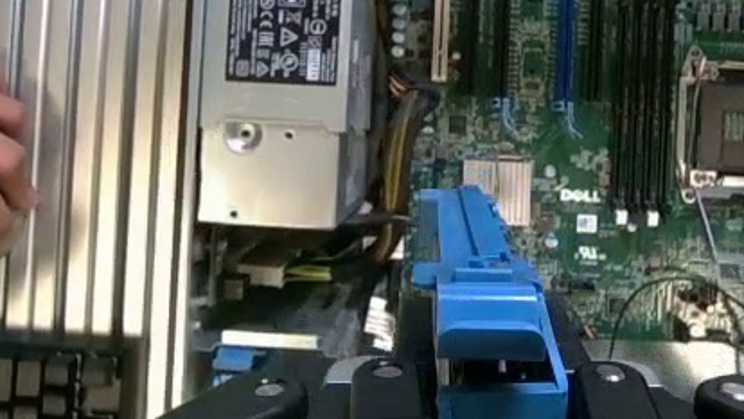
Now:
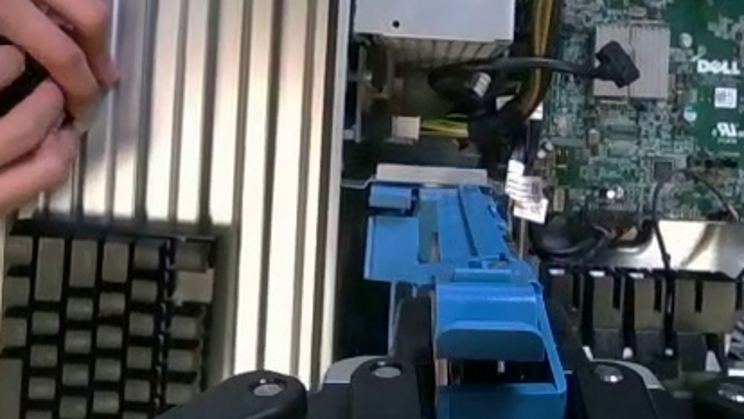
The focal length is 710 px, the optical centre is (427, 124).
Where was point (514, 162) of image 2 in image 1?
[376, 299]
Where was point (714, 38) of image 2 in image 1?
[576, 169]
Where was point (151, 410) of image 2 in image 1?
out of view
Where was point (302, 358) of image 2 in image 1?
out of view
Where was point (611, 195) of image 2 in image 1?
hidden
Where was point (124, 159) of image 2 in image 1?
[44, 276]
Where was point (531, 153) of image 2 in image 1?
[393, 289]
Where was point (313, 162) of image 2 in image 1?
hidden
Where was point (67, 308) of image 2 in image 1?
out of view
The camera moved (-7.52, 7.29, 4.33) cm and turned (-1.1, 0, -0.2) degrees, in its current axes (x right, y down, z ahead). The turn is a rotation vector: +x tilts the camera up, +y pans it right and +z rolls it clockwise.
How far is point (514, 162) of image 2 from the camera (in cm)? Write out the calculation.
In image 1: (376, 299)
Lens distortion: small
Corrected for the turn = (376, 299) rotated by (1.1, 0, 0.2) degrees = (376, 284)
Parallax in x = 376 - 514 = -138 px
Pixels from centre = 376 - 427 = -51 px
Depth = (focal length * move right - pixels from centre * move ahead) / parallax = (710 * (-7.52) - (-51) * 4.33) / (-138) = (-5339.2 - (-220.83)) / (-138) = -5118.37 / (-138) = 37.1 cm
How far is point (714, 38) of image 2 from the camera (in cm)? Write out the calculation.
In image 1: (576, 169)
Lens distortion: small
Corrected for the turn = (576, 169) rotated by (1.1, 0, 0.2) degrees = (576, 156)
Parallax in x = 576 - 714 = -138 px
Pixels from centre = 576 - 427 = 149 px
Depth = (focal length * move right - pixels from centre * move ahead) / parallax = (710 * (-7.52) - 149 * 4.33) / (-138) = (-5339.2 - 645.17) / (-138) = -5984.37 / (-138) = 43.4 cm
